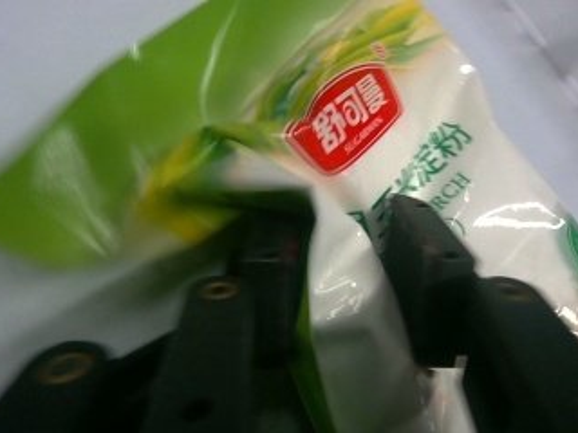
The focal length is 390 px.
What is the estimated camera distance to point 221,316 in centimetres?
6.5

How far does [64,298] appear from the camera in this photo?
97mm

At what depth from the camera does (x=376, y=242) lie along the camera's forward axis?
0.295ft

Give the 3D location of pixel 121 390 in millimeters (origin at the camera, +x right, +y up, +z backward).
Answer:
(-26, -27, -61)

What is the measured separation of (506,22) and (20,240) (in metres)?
0.24

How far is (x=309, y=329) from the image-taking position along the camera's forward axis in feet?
0.25

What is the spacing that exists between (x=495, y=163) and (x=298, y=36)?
0.199 ft

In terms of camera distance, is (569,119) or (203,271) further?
(569,119)

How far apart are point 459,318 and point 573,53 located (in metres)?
0.20

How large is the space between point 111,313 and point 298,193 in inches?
2.22

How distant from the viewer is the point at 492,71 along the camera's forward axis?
7.41 inches

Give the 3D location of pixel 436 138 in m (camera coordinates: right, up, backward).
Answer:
(0.037, 0.020, -0.097)

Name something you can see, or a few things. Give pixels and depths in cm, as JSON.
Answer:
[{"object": "bag", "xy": [374, 136], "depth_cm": 9.2}]

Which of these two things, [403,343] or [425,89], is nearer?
[403,343]

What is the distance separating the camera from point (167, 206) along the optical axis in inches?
3.47

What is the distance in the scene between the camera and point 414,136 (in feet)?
0.31

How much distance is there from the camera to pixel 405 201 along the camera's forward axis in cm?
8.9

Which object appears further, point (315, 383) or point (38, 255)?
point (38, 255)
